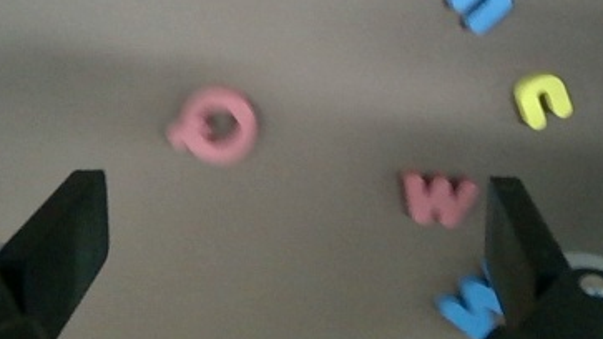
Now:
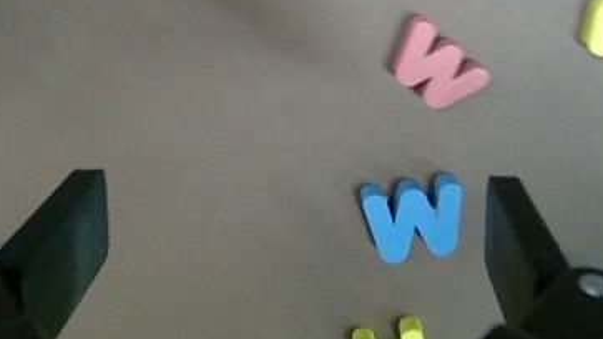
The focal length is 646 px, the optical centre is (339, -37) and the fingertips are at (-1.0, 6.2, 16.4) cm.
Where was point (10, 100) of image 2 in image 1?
out of view
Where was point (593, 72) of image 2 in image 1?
[543, 139]
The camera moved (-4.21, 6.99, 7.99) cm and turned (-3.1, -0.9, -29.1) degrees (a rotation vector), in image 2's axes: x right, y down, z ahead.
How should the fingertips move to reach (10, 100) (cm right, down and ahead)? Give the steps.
Match in image 1: out of view, so can't triangulate
Depth ≈ 23.6 cm
Right of the camera = (x − centre x) × depth ÷ focal length = (10 − 339) × 23.6 ÷ 646 = -12.0 cm
Down from the camera = (y − centre y) × depth ÷ focal length = (100 − (-37)) × 23.6 ÷ 646 = 5.0 cm
Offset = (right, down, depth) − fingertips = (-12.0, 5.0, 23.6) − (-1.0, 6.2, 16.4) = (-11.0, -1.2, 7.2) cm
Would the fingertips close on that exact spot? no
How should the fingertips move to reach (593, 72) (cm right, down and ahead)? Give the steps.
Match in image 1: (543, 139)
Lens distortion: small
Without the rotation = (543, 139) rotated by (3.1, 0.9, 29.1) degrees = (449, 182)
Parallax in x = 449 − 593 = -144 px
Pixels from centre = 449 − 339 = 110 px
Depth = (focal length × move right − pixels from centre × move ahead) ÷ parallax = (646 × (-4.21) − 110 × 7.99) ÷ (-144) = (-2719.66 − 878.9) ÷ (-144) = -3598.56 ÷ (-144) = 25.0 cm
Right of the camera = (x − centre x) × depth ÷ focal length = (593 − 339) × 25.0 ÷ 646 = 9.8 cm
Down from the camera = (y − centre y) × depth ÷ focal length = (72 − (-37)) × 25.0 ÷ 646 = 4.2 cm
Offset = (right, down, depth) − fingertips = (9.8, 4.2, 25.0) − (-1.0, 6.2, 16.4) = (10.8, -2.0, 8.6) cm
Would the fingertips close on that exact spot? no
